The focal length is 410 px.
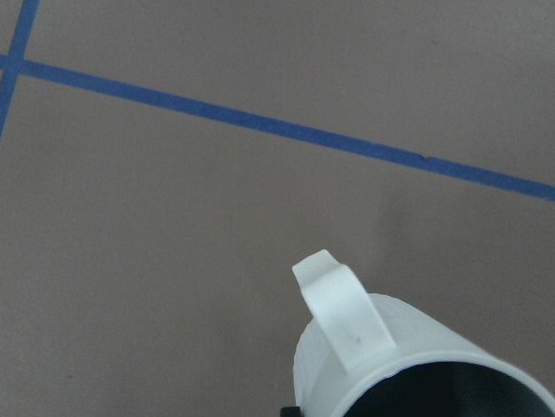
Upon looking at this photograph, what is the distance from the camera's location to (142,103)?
0.864 ft

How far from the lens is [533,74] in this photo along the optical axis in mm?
271

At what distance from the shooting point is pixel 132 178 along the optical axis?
26.1cm

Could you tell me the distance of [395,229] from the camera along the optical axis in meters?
0.264

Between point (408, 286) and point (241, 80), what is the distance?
169 mm

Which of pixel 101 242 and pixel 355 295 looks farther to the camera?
pixel 101 242

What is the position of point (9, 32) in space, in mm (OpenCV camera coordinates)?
(-171, -112, 263)

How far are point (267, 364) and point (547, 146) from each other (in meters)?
0.228

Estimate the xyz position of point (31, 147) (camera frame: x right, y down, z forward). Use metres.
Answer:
(-0.155, -0.038, 0.260)

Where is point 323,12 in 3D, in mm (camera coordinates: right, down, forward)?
(30, -127, 269)

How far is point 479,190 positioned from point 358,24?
0.435ft

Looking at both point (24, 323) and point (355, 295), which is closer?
point (355, 295)

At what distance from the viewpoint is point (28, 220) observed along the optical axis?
0.848 feet

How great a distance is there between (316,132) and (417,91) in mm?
71

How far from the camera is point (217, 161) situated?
26.3 centimetres

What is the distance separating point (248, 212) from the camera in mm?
262

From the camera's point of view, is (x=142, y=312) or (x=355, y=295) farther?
(x=142, y=312)

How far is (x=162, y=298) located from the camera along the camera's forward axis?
10.18 inches

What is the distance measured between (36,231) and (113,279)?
0.057m

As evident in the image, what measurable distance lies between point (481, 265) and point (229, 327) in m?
0.165

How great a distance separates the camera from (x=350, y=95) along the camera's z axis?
0.267 meters
